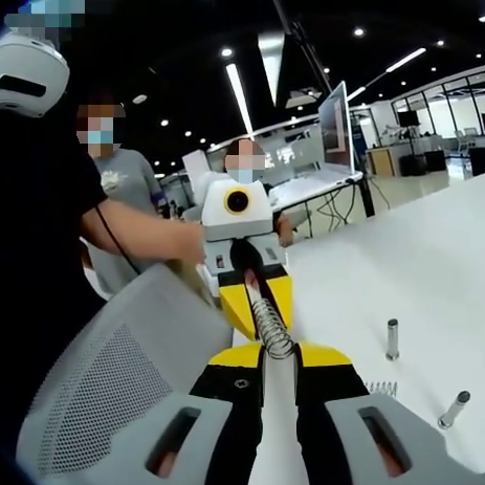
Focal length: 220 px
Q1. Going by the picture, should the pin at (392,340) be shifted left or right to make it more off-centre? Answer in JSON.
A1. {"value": "right"}

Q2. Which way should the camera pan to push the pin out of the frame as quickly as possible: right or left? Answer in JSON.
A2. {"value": "left"}

